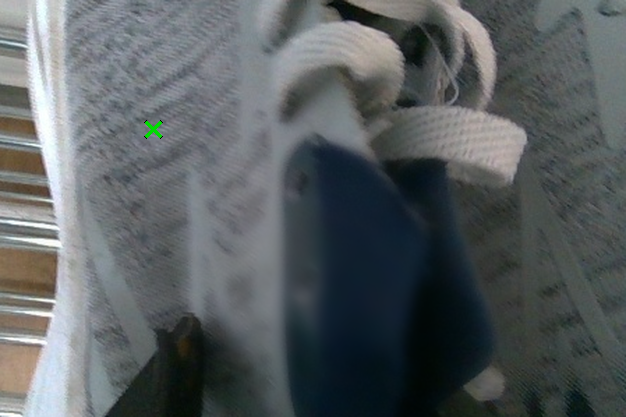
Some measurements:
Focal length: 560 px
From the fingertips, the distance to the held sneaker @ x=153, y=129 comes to 5 cm.
